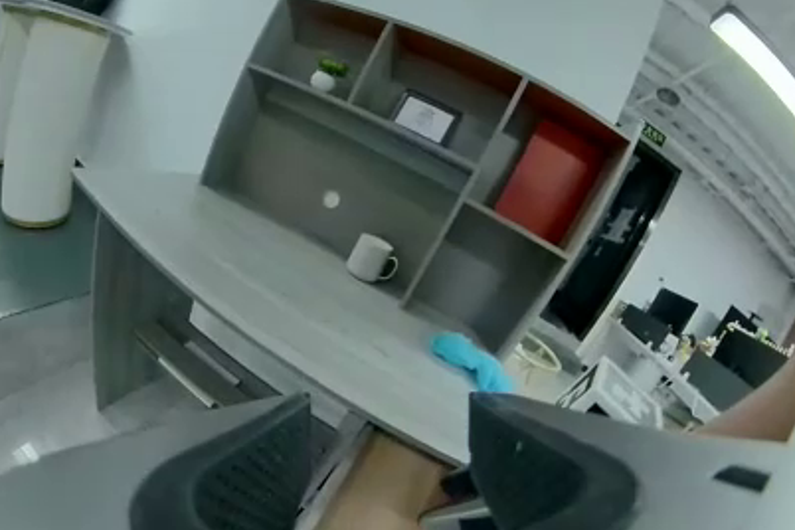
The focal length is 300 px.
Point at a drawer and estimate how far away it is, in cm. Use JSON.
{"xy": [372, 489], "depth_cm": 37.1}
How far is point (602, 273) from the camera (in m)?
3.225
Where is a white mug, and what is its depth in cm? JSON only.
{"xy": [372, 262], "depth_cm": 68.8}
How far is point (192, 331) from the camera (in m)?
0.770
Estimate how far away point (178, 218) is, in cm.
50.2
